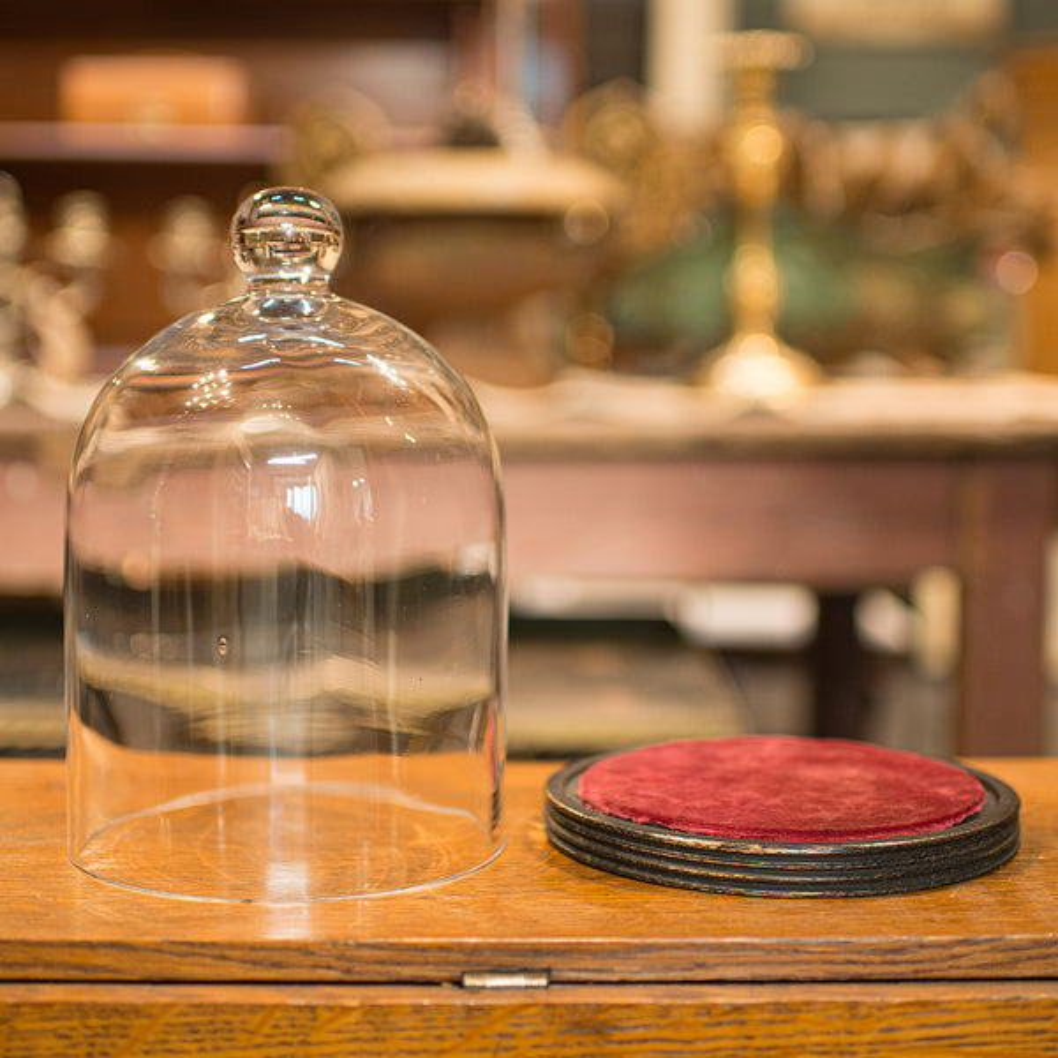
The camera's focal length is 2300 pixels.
Comparing the real dimensions of the round display base and the brass candlestick, the bigger is the brass candlestick.
The real width of the glass dome knob is roughly 35 mm.
The glass display dome is approximately 151 mm in width.
In camera coordinates, the brass candlestick has a depth of 1881 mm.
In the real world, the longest dimension of the red velvet disc is about 129 mm.
The physical length of the glass display dome comes to roughly 245 mm.
